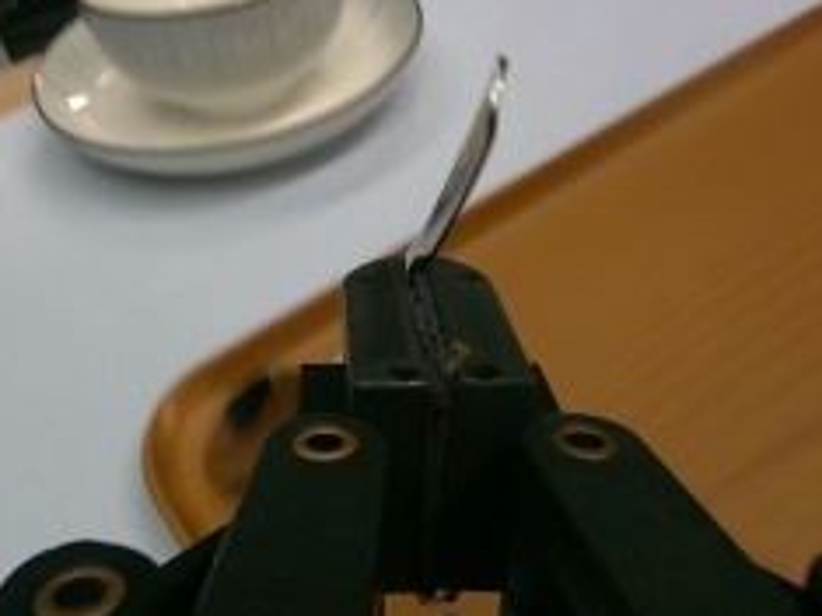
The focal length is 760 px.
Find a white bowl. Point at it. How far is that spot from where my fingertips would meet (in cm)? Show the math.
Where the fingertips would meet: at (404, 348), depth ≈ 11.4 cm
White bowl: at (187, 19), depth ≈ 28.1 cm
Forward = object depth - fingertip depth = 28.1 - 11.4 = 16.7 cm
Right of the fingertips ≈ -6.6 cm
Down from the fingertips ≈ -11.1 cm
Straight-line distance = sqrt(forward^2 + right^2 + down^2) = sqrt(16.7^2 + (-6.6)^2 + (-11.1)^2) = 21.1 cm
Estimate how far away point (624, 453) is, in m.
0.073
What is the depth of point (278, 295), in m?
0.276
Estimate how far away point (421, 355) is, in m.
0.088
